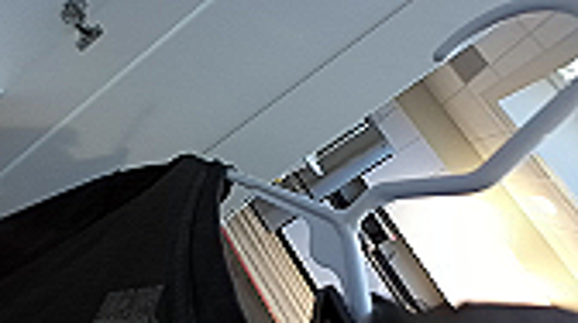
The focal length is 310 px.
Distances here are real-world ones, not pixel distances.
Input: Tell me the distance between pixel column 332, row 156 and pixel column 504, row 94.
Output: 1.66 meters
Input: How far is pixel column 531, row 255 away from pixel column 156, row 156?
Output: 4.33 meters
Input: Estimate the camera's range to pixel column 531, row 255.
Output: 3.46 meters
Input: What's the depth to pixel column 504, row 94?
Output: 2.70 meters
Input: Of pixel column 156, row 156 and pixel column 504, row 249, is the latter farther from the camera?
Output: Yes
Input: Of pixel column 211, row 87 and pixel column 332, row 156, which has the smaller depth?
Output: Pixel column 211, row 87
Input: How far away from the viewer does pixel column 235, row 108 sit?
Output: 0.48 meters
